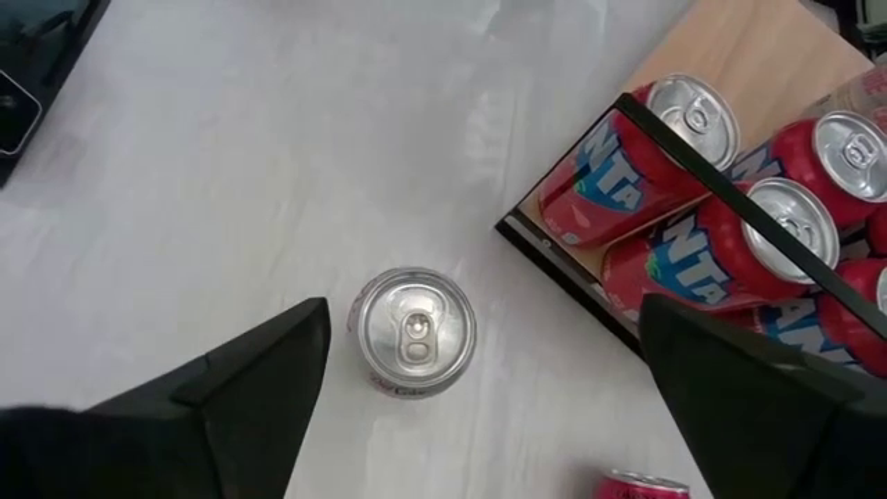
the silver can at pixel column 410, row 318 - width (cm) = 5.6
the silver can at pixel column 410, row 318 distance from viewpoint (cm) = 21.0
